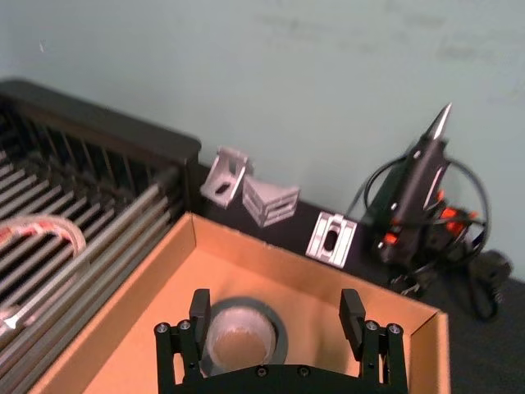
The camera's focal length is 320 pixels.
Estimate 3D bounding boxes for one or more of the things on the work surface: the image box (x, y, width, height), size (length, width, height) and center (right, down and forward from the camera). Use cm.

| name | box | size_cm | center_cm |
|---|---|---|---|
| silver metal bracket | [243, 175, 57, 52] | [5.4, 2.9, 2.5] | [0.4, 0.5, 30.3] |

